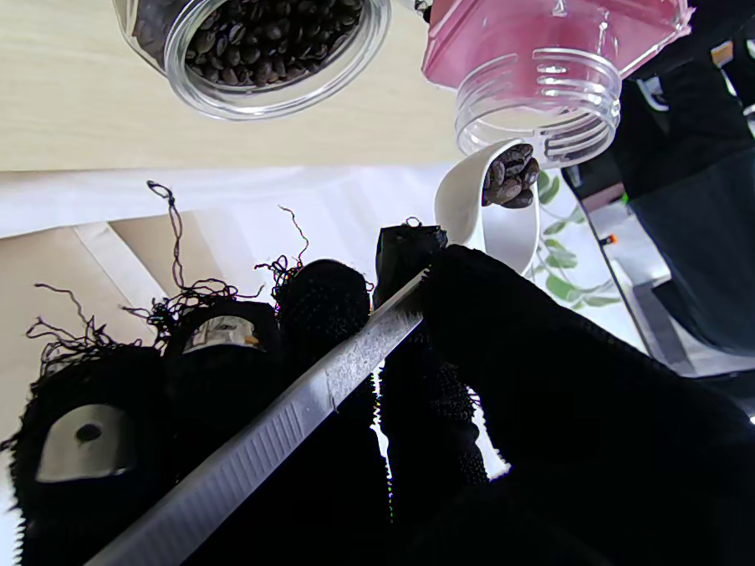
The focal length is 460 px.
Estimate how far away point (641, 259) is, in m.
2.68
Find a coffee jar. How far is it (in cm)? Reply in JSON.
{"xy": [260, 33], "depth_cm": 20.6}
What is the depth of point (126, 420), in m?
0.06
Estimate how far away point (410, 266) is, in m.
0.11
